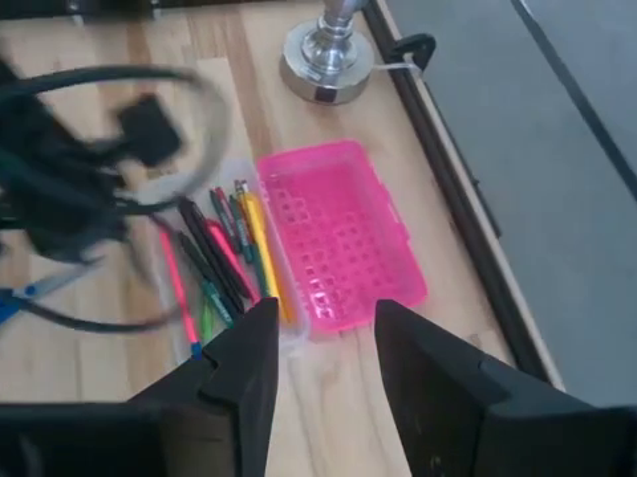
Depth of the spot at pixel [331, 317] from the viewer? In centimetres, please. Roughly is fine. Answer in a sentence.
Along the camera's viewing axis, the spot at pixel [331, 317] is 47 centimetres out.
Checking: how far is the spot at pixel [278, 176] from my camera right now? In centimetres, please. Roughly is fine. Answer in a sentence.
As far as I can tell, the spot at pixel [278, 176] is 52 centimetres from the camera.
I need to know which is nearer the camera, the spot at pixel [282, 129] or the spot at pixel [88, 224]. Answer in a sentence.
Of the two, the spot at pixel [282, 129] and the spot at pixel [88, 224], the one nearest the camera is the spot at pixel [88, 224].
